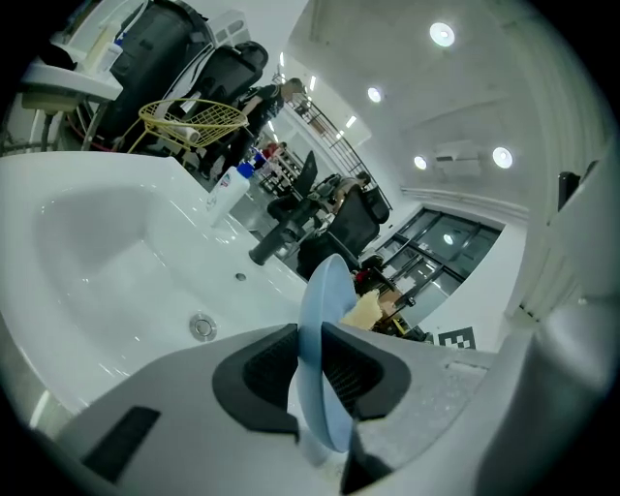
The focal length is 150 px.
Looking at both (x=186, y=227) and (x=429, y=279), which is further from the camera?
(x=429, y=279)

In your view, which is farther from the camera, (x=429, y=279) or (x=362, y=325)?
(x=429, y=279)

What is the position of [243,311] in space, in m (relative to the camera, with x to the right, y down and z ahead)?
(-0.131, 0.126, 0.275)

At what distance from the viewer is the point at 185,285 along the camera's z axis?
0.231 metres

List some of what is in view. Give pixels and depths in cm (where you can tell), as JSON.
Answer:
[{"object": "drain", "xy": [201, 325], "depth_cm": 22.8}, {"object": "plate", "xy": [325, 319]}]

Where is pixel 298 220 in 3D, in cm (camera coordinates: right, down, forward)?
(-1.7, -6.0, 29.2)

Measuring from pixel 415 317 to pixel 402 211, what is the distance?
159.90 inches

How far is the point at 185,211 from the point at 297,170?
5542 millimetres

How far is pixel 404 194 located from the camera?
5.487 meters

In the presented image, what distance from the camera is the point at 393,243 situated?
5.025 m

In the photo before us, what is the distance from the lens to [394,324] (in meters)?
2.844

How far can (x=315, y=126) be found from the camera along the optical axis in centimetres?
452.4

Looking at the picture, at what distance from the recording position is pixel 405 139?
12.775ft

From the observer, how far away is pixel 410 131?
3.531 m

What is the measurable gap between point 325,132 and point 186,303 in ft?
21.041

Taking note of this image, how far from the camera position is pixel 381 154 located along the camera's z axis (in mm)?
4907

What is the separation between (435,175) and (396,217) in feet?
6.978

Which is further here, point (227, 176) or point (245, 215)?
point (245, 215)
